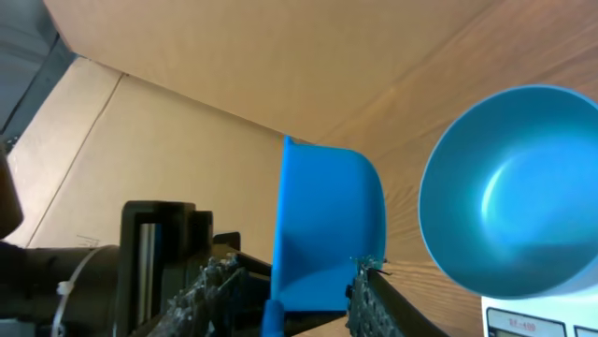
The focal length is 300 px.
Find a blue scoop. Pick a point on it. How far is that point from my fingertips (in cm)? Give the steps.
Where the fingertips would meet: pixel (295, 279), depth ≈ 9.5 cm
Blue scoop: pixel (322, 225), depth ≈ 12.7 cm
Ahead = object depth − fingertip depth = 12.7 − 9.5 = 3.2 cm
Right of the fingertips ≈ 1.1 cm
Down from the fingertips ≈ -1.1 cm
Total distance = √(ahead² + right² + down²) = √(3.2² + 1.1² + (-1.1)²) = 3.6 cm
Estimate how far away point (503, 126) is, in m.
0.281
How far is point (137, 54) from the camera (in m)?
0.729
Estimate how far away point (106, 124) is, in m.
0.810
